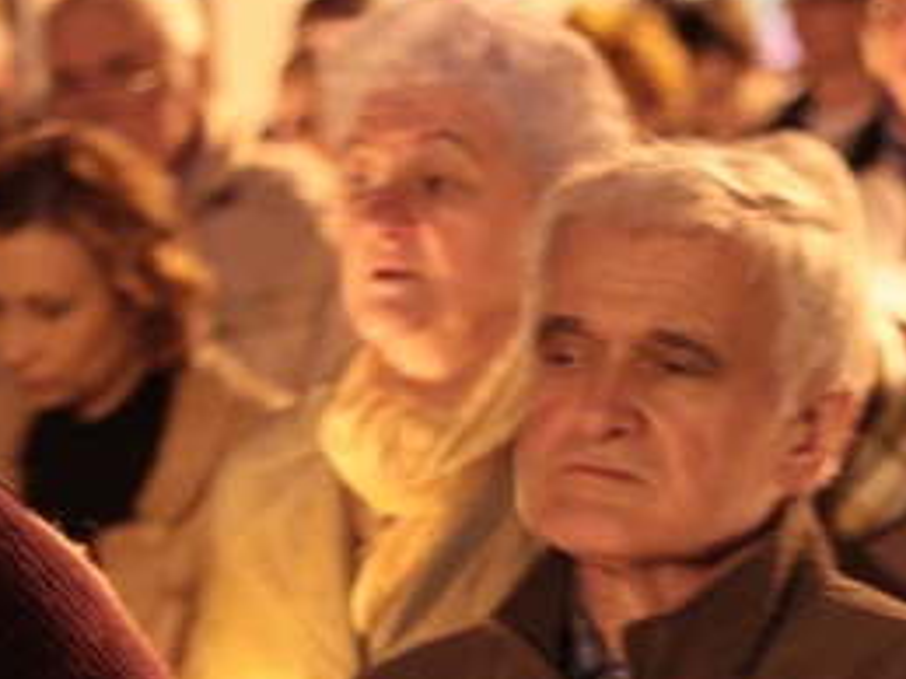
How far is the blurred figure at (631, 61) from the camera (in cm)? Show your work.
Opposite edges: (593, 0), (683, 132)
True span ≈ 35.0 cm
Apparent span = √((683 − 593)² + (132 − 0)²) = 160 px
Focal length ≈ 4230 px
Depth = focal length × true span / apparent span = 4230 × 35.0 / 160 = 925.3 cm
